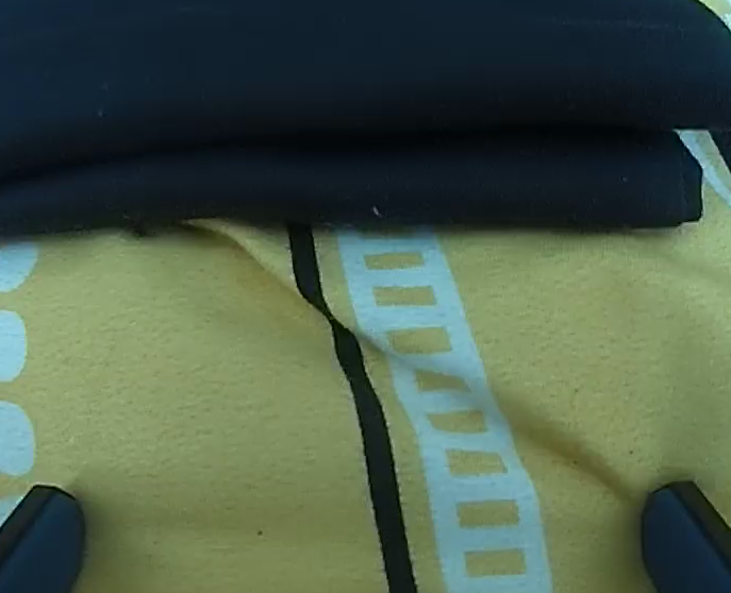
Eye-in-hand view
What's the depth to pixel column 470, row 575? about 8.2 centimeters
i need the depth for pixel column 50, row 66 about 11.2 centimeters
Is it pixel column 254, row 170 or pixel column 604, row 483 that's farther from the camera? pixel column 254, row 170
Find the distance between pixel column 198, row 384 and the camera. about 10.1 centimeters
